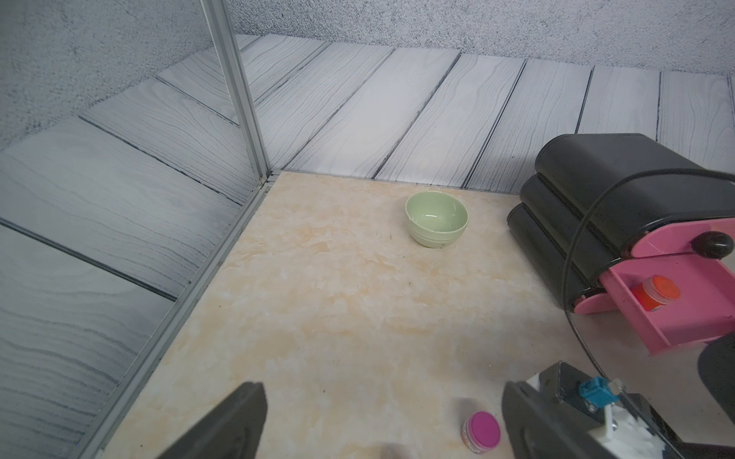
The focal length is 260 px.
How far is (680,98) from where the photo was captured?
1.541ft

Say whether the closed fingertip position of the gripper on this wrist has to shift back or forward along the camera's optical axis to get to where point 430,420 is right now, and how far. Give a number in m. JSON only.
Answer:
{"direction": "forward", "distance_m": 0.198}

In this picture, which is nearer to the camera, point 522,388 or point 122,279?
point 522,388

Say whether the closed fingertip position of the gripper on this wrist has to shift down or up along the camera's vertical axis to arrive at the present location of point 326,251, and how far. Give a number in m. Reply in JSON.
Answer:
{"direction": "up", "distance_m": 0.033}

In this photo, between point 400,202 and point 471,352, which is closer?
point 471,352

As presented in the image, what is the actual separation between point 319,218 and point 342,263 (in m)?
0.118

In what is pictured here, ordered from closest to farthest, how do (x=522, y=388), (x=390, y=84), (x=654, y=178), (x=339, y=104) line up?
(x=522, y=388)
(x=654, y=178)
(x=390, y=84)
(x=339, y=104)

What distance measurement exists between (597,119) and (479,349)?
0.486 m

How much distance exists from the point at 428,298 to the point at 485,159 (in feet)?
1.124

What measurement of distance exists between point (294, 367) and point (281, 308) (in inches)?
3.32

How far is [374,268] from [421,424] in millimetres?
212

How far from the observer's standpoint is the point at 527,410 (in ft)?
0.252

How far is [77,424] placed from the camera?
11.32 inches

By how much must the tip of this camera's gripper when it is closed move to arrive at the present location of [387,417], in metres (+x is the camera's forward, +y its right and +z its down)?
(0.198, 0.014, 0.138)

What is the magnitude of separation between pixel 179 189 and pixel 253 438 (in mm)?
444

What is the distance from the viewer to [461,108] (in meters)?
0.501

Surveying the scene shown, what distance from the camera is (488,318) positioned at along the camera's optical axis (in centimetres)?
38.1

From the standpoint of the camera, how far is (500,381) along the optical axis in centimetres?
32.4

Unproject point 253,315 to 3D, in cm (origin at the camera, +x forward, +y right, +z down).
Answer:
(36.5, -17.3, 9.9)

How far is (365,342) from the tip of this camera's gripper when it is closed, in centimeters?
26.5

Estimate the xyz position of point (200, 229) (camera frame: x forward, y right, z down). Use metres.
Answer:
(0.456, -0.311, -0.020)

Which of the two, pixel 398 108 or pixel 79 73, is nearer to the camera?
pixel 79 73

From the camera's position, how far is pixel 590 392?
17.4 cm

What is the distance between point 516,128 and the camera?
51.9 cm

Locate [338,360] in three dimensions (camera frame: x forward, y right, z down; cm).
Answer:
(33.2, -4.7, 14.4)

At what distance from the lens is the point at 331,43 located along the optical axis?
0.452 meters

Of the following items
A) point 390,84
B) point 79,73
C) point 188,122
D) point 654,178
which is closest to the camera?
point 79,73
